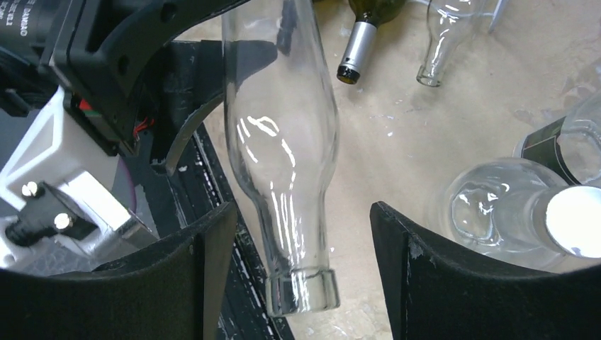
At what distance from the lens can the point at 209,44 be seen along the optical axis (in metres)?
0.22

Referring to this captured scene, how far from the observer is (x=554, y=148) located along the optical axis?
251 mm

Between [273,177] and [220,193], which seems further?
[220,193]

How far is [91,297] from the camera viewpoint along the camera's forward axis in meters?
0.05

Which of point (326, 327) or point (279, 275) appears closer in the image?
point (279, 275)

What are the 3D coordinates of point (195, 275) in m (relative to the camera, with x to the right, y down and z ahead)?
(-0.034, 0.031, 0.095)

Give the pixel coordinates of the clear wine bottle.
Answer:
[281, 141]

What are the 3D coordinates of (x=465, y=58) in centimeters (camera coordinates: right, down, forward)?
(19.6, -14.4, 37.6)

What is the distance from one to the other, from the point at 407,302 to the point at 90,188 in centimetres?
13.5

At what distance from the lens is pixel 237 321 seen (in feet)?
1.36

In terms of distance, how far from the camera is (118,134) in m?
0.15

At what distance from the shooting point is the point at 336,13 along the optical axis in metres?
0.43

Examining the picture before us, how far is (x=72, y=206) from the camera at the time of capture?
126 mm

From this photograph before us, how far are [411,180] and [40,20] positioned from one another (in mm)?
356

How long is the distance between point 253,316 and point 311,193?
33.8 cm

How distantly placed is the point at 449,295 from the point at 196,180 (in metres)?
0.44

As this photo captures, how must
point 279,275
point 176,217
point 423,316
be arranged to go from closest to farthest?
1. point 423,316
2. point 279,275
3. point 176,217

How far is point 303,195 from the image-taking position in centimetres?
13.6
